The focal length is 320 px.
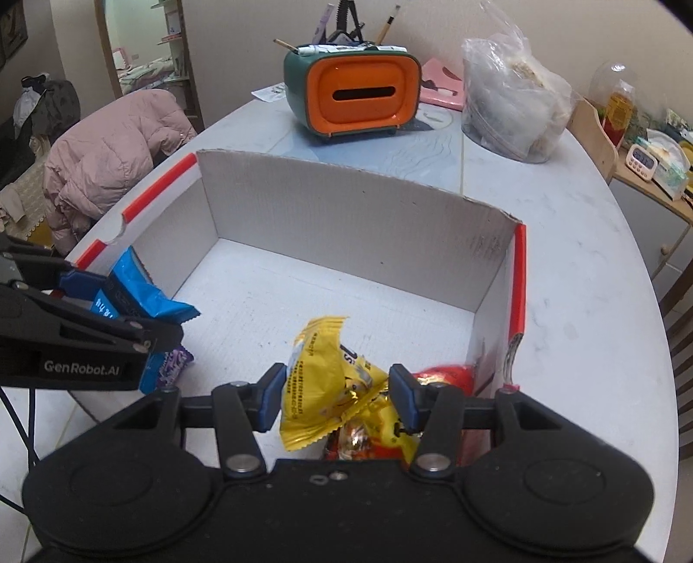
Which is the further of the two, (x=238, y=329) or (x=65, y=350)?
(x=238, y=329)

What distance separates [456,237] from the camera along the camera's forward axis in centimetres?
22.2

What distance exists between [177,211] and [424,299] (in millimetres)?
232

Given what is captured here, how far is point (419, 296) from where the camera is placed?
28.1cm

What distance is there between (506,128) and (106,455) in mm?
576

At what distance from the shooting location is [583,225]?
0.355 meters

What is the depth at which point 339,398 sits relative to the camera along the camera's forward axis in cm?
12.8

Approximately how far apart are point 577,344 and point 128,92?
356.3 centimetres

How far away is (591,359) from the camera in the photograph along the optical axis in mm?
236

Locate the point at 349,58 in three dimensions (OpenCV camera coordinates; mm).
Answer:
(13, -320, 352)

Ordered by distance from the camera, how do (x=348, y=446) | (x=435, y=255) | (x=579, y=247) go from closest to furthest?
(x=348, y=446) → (x=435, y=255) → (x=579, y=247)

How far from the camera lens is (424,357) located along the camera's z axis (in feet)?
0.808

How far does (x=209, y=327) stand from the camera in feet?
0.863

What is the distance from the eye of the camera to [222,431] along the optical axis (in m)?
0.067

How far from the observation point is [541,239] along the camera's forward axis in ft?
1.095

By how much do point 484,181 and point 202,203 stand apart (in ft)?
1.191

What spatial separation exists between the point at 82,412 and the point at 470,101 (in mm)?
680

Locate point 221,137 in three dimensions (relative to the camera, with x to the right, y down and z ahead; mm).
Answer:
(-209, -279, 495)

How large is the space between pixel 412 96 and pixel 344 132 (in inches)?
4.95

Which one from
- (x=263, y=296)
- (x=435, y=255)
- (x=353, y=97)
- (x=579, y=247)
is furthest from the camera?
(x=353, y=97)

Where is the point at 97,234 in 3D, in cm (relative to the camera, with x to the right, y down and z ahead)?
(-33.7, -8.4, 34.9)

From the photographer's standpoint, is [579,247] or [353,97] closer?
[579,247]

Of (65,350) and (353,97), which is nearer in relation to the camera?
(65,350)
